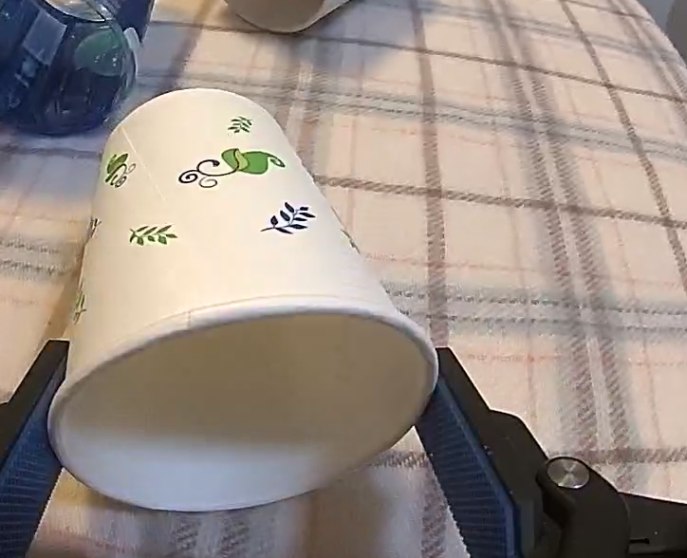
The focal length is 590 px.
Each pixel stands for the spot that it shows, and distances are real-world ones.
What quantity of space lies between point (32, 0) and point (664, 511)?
20.3 centimetres

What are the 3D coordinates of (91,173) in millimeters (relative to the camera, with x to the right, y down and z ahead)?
(-84, -35, 181)

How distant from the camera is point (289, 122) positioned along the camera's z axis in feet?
0.689

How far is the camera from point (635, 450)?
5.90 inches

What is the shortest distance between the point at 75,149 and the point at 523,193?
0.162m

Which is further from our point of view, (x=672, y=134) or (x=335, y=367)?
(x=672, y=134)

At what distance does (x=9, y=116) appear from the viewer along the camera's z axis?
17.8cm

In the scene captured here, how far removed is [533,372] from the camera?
162 mm

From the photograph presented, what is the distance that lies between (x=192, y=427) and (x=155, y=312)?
0.125 ft

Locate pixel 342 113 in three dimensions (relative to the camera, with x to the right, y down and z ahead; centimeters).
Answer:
(0.0, -6.3, 21.8)

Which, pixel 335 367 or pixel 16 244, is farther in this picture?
pixel 16 244

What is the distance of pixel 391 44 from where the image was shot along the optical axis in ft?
0.835

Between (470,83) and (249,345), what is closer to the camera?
(249,345)

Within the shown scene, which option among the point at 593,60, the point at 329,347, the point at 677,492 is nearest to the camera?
the point at 329,347

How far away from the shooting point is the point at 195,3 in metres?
0.256

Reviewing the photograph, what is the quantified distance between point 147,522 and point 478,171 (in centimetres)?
15.9

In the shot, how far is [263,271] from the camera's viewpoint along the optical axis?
0.282ft

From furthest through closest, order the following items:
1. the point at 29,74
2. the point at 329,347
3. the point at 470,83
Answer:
the point at 470,83 → the point at 29,74 → the point at 329,347

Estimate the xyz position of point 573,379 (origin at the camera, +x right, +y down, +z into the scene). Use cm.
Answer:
(6.8, 3.1, 16.2)

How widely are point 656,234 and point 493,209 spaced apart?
0.070 m

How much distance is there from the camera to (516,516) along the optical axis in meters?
0.074

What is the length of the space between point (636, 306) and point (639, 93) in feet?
0.468

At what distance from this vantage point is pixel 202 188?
0.342ft
